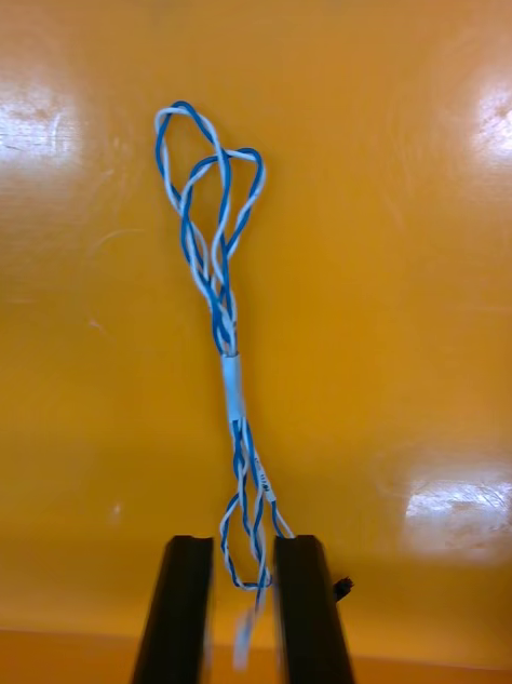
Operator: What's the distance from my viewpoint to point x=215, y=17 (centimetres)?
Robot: 9.3cm
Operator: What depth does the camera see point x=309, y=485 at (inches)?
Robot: 5.2in
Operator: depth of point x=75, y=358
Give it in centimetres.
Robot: 12.1cm
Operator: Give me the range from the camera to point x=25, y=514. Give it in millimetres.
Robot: 141mm
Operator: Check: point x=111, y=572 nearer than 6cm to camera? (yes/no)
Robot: no
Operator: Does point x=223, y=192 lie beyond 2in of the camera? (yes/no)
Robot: yes
